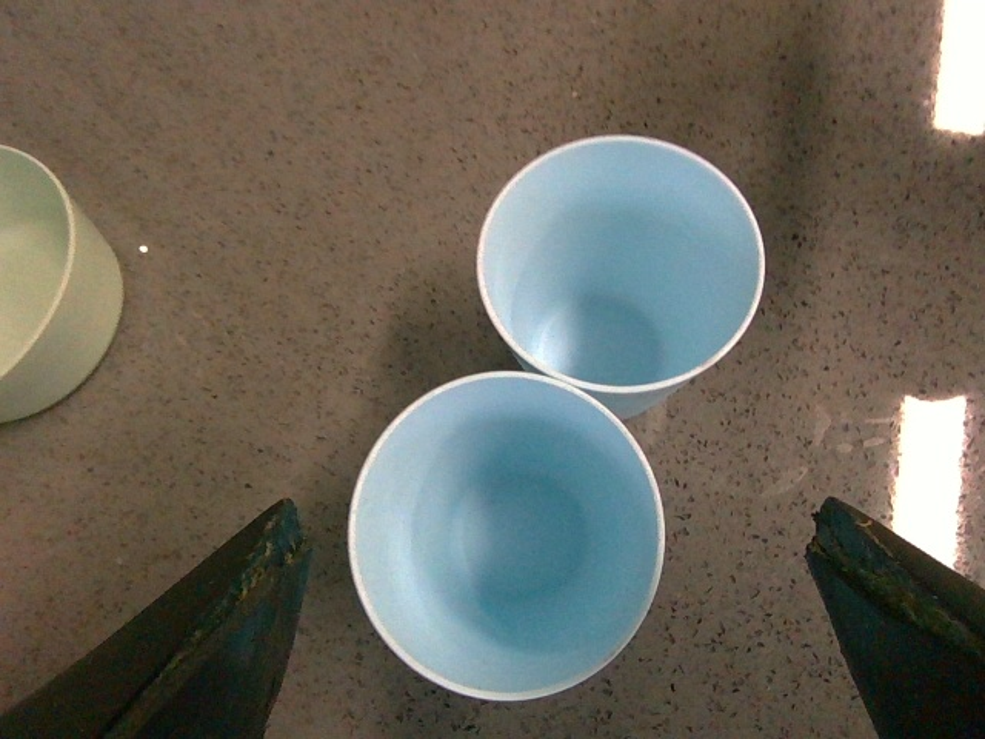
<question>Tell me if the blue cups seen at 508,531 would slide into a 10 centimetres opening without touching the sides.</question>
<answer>yes</answer>
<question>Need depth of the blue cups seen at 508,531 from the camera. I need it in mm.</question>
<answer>225 millimetres</answer>
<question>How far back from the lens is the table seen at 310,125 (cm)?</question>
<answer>28.8 centimetres</answer>
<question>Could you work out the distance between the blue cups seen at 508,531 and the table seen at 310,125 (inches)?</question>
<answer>8.2 inches</answer>
